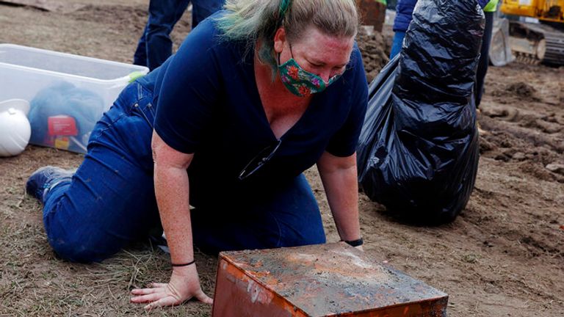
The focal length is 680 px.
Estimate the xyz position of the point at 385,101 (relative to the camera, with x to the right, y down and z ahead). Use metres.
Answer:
(0.50, -0.27, 3.30)

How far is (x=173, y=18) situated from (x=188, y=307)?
2647mm

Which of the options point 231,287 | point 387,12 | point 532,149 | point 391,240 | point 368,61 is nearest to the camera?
point 231,287

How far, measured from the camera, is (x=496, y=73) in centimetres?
923

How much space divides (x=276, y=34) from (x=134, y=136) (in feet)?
2.53

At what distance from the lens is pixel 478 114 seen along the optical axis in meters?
5.98

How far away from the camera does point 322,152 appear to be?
2232mm

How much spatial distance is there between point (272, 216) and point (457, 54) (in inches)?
46.7

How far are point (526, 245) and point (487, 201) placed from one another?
55cm

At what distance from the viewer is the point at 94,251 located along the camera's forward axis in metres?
2.37

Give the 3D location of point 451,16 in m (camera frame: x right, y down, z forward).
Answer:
(0.75, -0.63, 3.01)

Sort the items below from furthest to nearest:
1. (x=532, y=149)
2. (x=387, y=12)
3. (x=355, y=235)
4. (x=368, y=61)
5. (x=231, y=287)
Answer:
(x=387, y=12)
(x=368, y=61)
(x=532, y=149)
(x=355, y=235)
(x=231, y=287)

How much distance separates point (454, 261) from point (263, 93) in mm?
1323

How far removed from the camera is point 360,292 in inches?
68.2

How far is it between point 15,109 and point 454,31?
2.13m

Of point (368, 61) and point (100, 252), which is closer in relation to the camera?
point (100, 252)

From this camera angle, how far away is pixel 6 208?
2.80 m

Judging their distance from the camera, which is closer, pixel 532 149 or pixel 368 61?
pixel 532 149

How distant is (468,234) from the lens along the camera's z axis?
10.7 feet

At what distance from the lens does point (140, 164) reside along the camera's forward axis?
2369mm

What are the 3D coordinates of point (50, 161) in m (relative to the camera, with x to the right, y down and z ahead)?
(-1.18, 0.01, 3.47)

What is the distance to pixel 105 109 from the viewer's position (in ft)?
11.5

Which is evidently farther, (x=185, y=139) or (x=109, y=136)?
(x=109, y=136)
